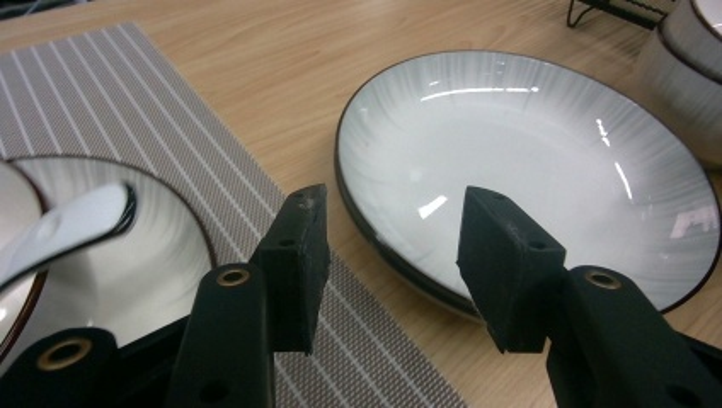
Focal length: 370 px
Of the pair the striped mat near (128, 109) and the spot at pixel (230, 177), the one farther out is the striped mat near (128, 109).
Taking depth into account, the spot at pixel (658, 72) and the striped mat near (128, 109) are thirty-three centimetres apart.
From where the picture was taken, the spot at pixel (271, 294) is about seven centimetres away.
In this image, the depth of the spot at pixel (658, 72) is roughly twenty-one centimetres.
Of the spot at pixel (409, 119) and the spot at pixel (550, 28), the more remote from the camera is the spot at pixel (550, 28).
